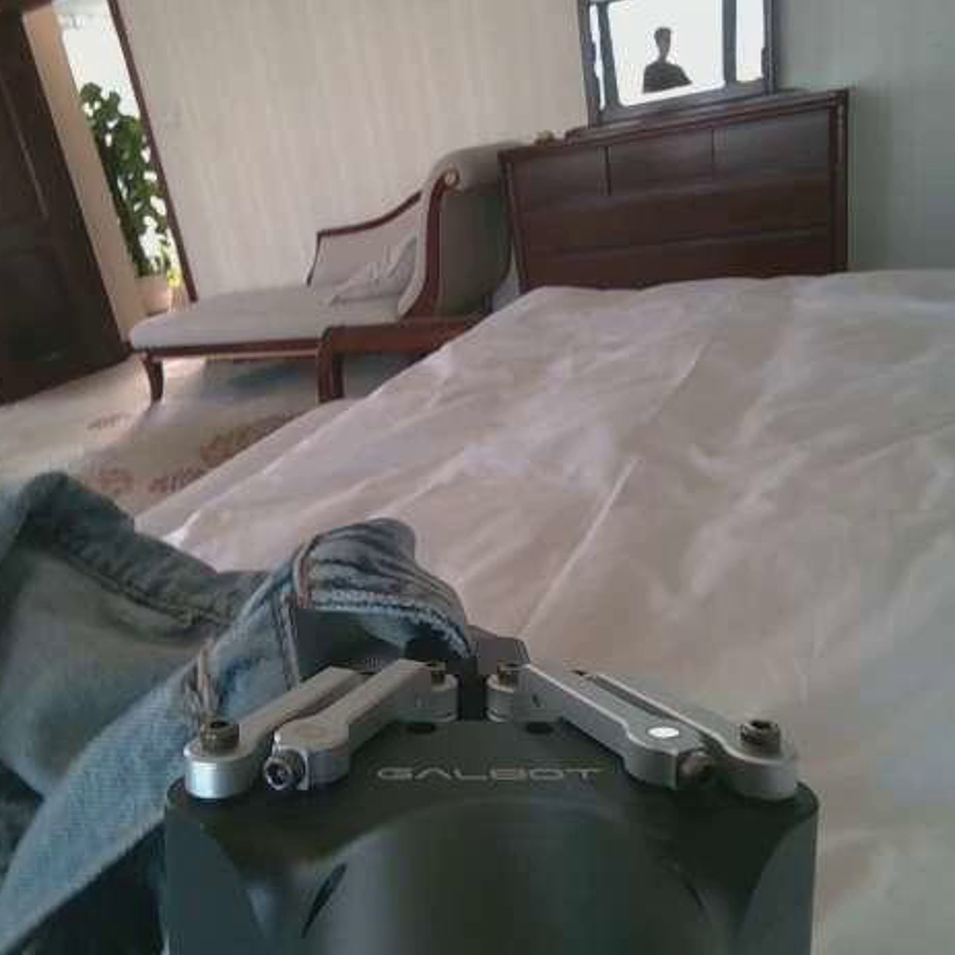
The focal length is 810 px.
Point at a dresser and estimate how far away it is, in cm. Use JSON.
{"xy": [679, 184], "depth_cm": 281.2}
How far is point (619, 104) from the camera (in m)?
3.244
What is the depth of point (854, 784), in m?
0.394
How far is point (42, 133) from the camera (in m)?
4.827
